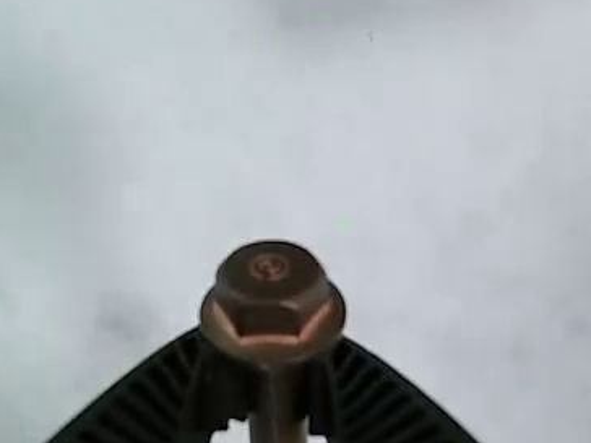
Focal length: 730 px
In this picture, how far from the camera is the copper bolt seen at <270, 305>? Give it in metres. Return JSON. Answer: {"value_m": 0.113}
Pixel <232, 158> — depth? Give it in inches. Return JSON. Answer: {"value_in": 7.5}
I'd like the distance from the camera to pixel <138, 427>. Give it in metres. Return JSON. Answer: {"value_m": 0.102}
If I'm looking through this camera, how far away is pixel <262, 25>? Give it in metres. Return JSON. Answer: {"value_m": 0.180}
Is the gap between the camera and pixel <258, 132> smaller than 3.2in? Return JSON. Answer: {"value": false}
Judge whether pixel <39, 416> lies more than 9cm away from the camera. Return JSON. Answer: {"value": true}
